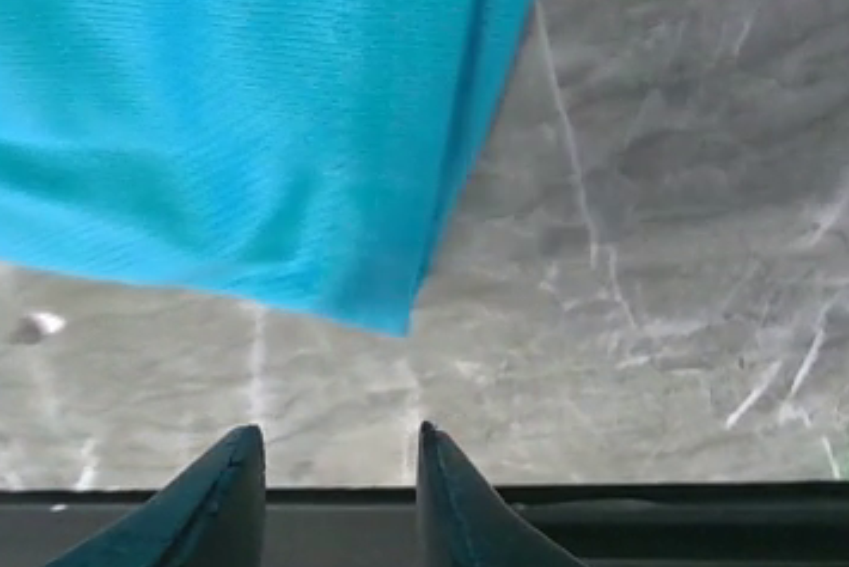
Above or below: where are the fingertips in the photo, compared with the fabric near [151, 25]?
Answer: Below.
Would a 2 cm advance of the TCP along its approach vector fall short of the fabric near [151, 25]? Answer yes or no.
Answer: Yes.
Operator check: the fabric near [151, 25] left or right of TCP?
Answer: left
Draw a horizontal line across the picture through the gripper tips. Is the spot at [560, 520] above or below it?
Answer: Below.
